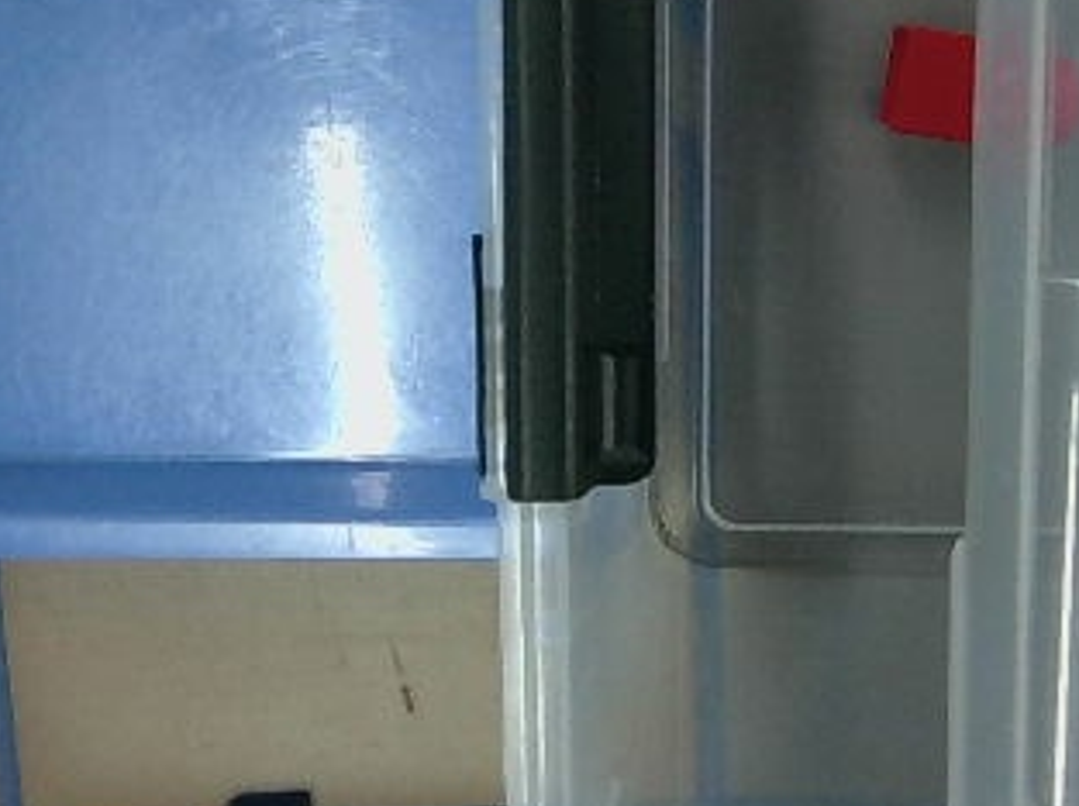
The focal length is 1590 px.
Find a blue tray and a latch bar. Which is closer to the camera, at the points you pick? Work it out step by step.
Blue tray: pixel (101, 18), depth ≈ 49.7 cm
Latch bar: pixel (570, 53), depth ≈ 33.0 cm
Compare the depths: 33.0 < 49.7
Answer: latch bar
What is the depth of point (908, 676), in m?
0.530
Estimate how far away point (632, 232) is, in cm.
34.2
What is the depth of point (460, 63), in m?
0.500
